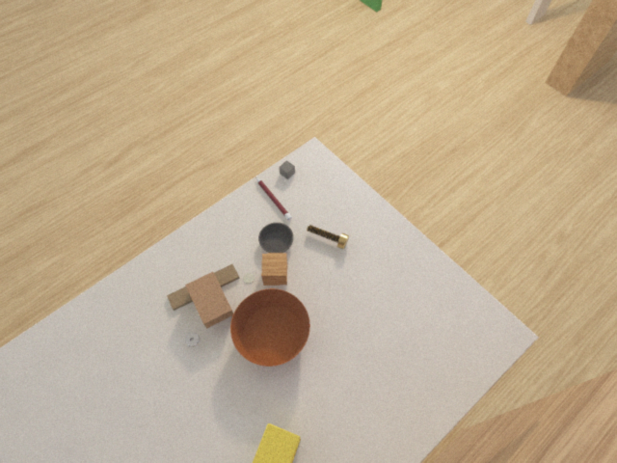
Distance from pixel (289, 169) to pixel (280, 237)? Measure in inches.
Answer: 6 inches
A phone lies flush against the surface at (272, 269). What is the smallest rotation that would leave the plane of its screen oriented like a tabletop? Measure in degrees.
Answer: 0°
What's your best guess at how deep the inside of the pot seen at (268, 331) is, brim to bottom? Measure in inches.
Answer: 2 inches
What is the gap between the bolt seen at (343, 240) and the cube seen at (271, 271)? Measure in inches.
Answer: 3 inches
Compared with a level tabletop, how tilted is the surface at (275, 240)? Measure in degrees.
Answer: 0°
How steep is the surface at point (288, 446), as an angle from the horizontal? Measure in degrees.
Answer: 0°
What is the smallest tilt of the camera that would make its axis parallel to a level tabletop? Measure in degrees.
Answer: 61°
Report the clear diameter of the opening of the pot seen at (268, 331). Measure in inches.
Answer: 5 inches
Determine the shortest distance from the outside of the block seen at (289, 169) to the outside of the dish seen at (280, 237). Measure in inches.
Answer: 5 inches
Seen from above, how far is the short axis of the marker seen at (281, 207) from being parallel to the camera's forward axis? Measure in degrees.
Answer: 54°
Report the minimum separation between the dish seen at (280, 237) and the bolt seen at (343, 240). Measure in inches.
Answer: 1 inch
